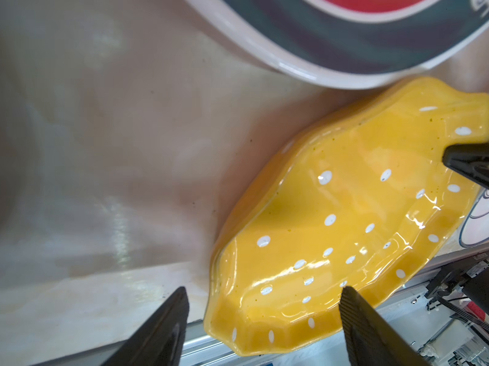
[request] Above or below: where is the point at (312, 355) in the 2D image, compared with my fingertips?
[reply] below
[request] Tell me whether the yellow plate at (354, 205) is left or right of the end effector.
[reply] right
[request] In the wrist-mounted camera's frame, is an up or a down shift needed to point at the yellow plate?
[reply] up
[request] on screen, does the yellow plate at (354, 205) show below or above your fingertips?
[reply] above
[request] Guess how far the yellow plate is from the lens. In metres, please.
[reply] 0.128
